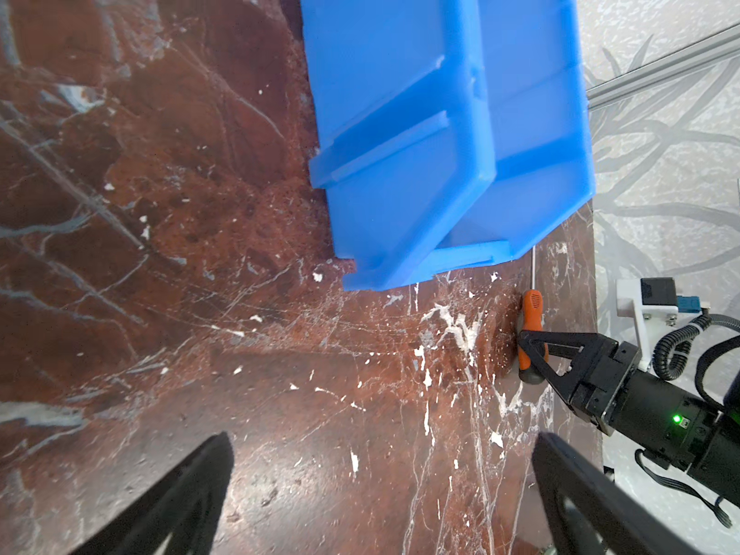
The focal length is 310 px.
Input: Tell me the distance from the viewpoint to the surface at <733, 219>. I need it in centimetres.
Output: Close to 50.4 cm.
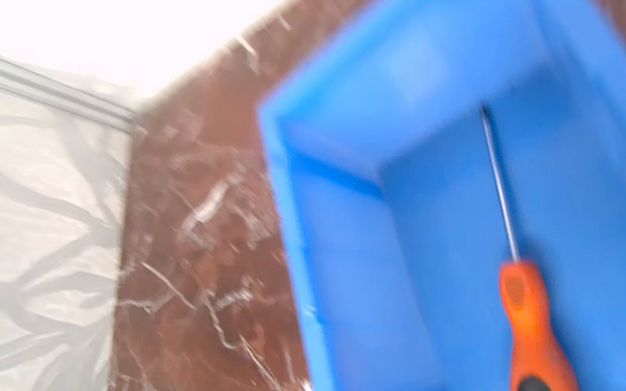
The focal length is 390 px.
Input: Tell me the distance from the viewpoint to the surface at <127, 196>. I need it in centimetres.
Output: Close to 59.6 cm.
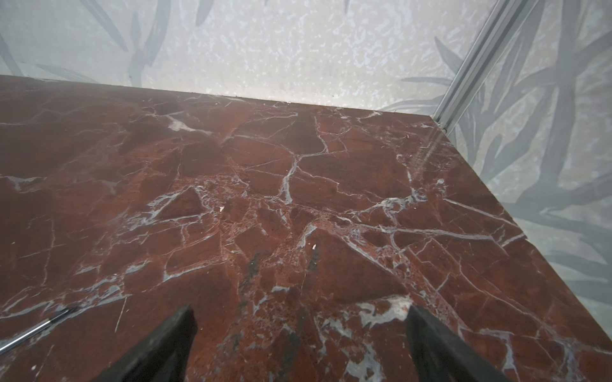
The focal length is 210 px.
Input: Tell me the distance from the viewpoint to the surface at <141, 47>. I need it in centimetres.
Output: Close to 36.6 cm.
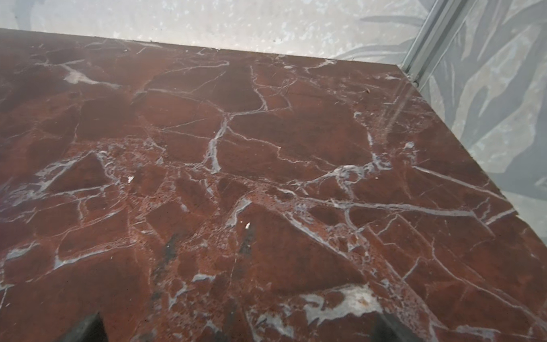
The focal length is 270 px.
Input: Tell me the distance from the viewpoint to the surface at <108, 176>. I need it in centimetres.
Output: Close to 20.4 cm.
